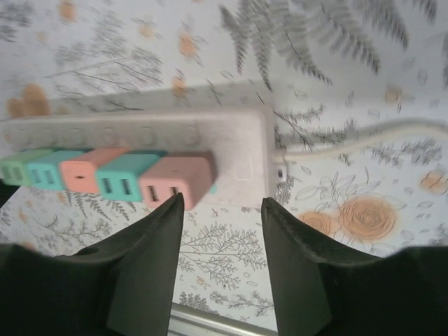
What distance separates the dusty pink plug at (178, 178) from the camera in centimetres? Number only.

17.7

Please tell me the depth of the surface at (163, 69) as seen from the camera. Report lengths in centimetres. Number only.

24.0

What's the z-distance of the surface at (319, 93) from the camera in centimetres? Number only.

19.7

